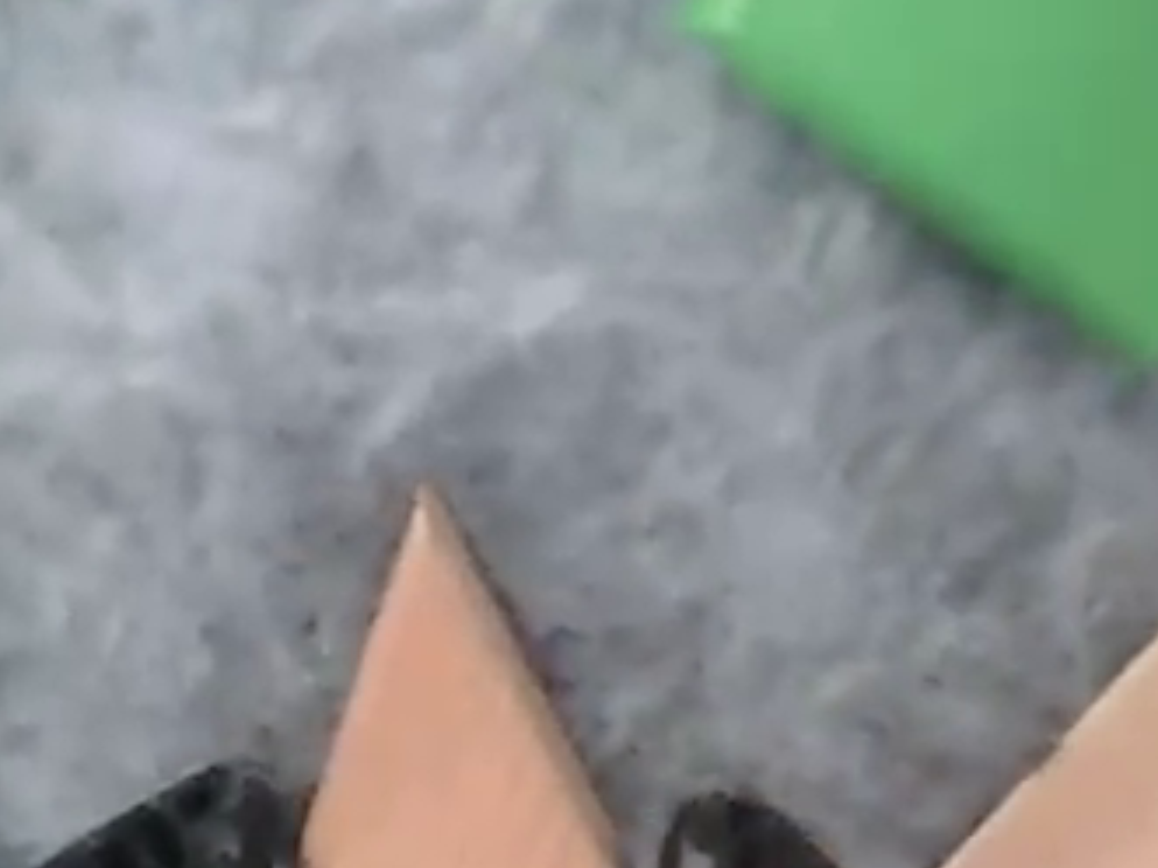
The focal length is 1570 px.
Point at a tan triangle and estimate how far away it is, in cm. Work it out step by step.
Position in the image: (463, 838)
Opposite edges: (326, 771), (611, 856)
Size in the image = √((611 − 326)² + (856 − 771)²) = 297 px
Physical size ≈ 2.1 cm
Depth = focal length × physical size ÷ size in the image = 1570 × 2.1 ÷ 297 = 11.1 cm
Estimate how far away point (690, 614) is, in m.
0.111
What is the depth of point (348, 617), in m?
0.111
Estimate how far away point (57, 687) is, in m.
0.114
